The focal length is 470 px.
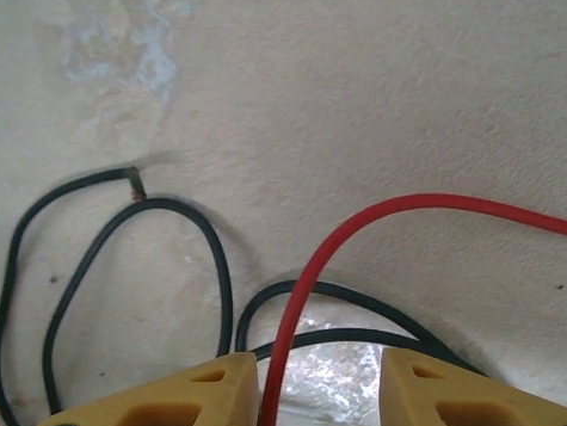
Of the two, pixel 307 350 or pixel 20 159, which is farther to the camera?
pixel 20 159

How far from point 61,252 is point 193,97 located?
7.2cm

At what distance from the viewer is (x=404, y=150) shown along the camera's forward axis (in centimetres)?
11.3

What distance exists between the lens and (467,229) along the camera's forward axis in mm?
110

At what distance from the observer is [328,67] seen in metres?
0.117

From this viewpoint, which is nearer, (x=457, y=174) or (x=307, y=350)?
(x=457, y=174)

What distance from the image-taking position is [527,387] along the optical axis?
110mm

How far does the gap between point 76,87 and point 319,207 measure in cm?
8.6

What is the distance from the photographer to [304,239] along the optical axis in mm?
126

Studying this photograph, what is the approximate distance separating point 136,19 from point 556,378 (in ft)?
0.479

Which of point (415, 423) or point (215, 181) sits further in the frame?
point (215, 181)

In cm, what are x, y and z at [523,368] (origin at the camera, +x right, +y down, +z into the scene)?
(5.8, 3.7, 10.9)

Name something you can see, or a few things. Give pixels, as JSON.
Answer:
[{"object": "red cable", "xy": [414, 205]}]

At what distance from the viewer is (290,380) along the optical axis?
134 mm

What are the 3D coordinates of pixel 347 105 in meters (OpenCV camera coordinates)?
(0.016, -0.027, 0.117)

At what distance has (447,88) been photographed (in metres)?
0.107

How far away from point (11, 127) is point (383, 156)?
0.410 ft

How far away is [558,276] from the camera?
4.07 inches
